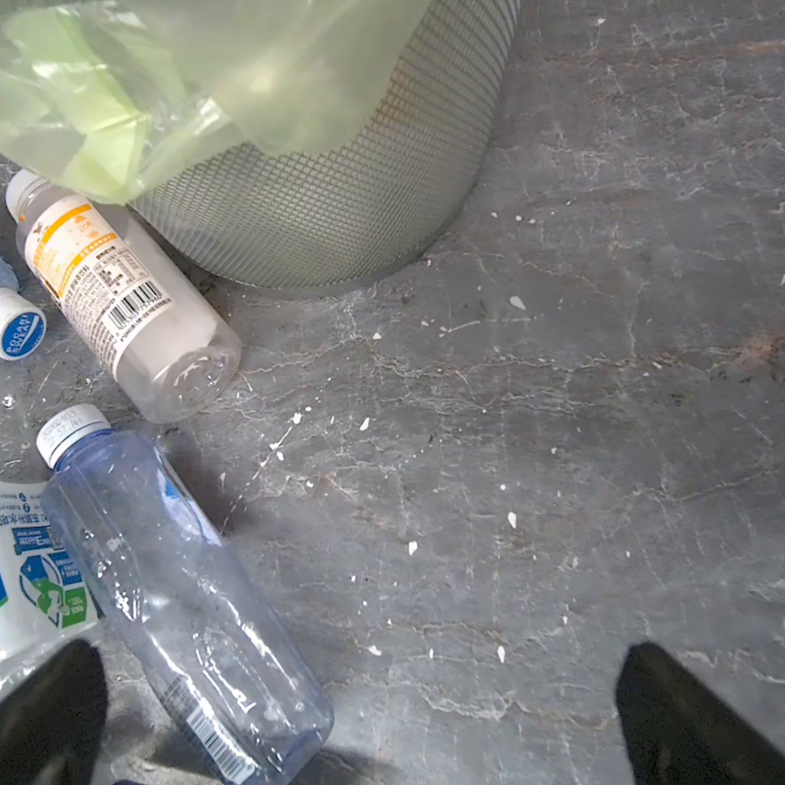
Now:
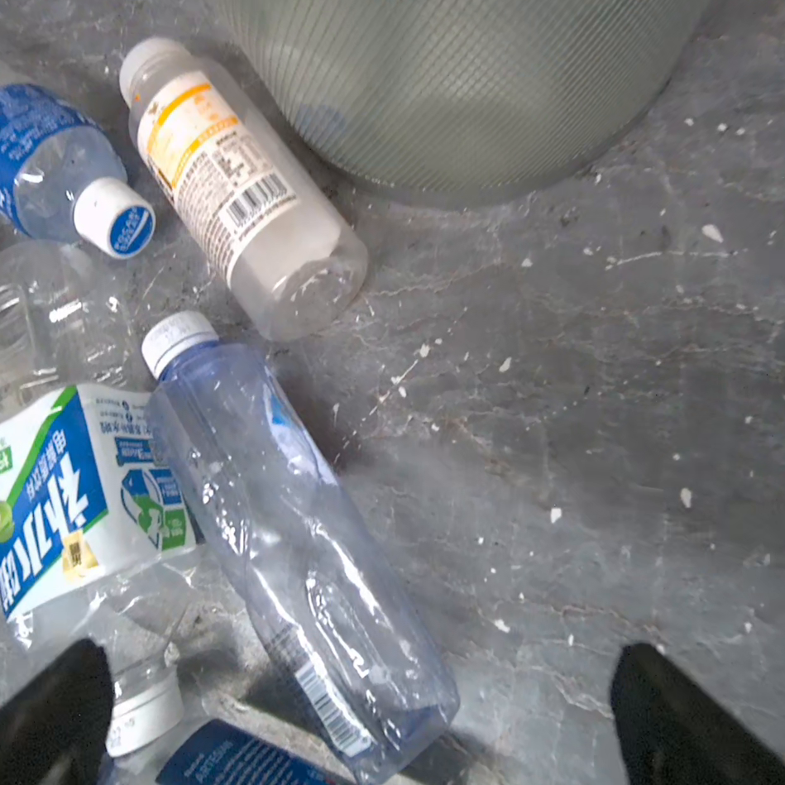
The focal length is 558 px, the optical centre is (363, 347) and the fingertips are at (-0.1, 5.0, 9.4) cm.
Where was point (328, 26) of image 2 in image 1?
[174, 183]
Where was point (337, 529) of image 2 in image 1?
[227, 586]
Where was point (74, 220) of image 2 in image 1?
out of view
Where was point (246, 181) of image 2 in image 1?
[125, 289]
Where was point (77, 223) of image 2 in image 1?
out of view
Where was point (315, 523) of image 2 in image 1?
[208, 583]
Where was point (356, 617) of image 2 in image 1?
[248, 663]
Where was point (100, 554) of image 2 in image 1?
[0, 640]
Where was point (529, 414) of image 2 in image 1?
[386, 464]
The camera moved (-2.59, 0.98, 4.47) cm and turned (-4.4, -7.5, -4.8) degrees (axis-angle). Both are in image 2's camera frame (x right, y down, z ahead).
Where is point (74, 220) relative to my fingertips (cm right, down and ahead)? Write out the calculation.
In image 1: out of view, so can't triangulate
Estimated depth ≈ 26.1 cm
Right of the camera ≈ -13.5 cm
Down from the camera ≈ -5.6 cm
From the fingertips = (right, down, depth) − fingertips = (-13.5, -5.6, 26.1) − (-0.1, 5.0, 9.4) = (-13.4, -10.6, 16.7) cm
Would closing now pinch that exact spot? no
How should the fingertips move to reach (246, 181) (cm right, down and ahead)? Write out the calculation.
In image 1: (125, 289)
Lens distortion: small, but non-square pixels can throw off triangulation
Estimated depth ≈ 22.7 cm
Right of the camera ≈ -4.7 cm
Down from the camera ≈ -6.3 cm
From the fingertips = (right, down, depth) − fingertips = (-4.7, -6.3, 22.7) − (-0.1, 5.0, 9.4) = (-4.6, -11.3, 13.3) cm
Would closing now pinch that exact spot? no
